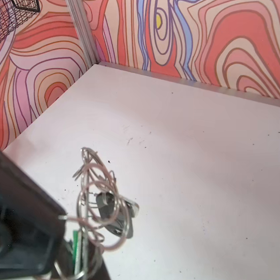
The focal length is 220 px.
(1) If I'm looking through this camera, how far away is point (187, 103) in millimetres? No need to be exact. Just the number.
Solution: 577
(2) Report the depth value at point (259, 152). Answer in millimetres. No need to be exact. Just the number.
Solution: 472
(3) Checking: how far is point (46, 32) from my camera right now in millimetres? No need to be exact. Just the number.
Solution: 624
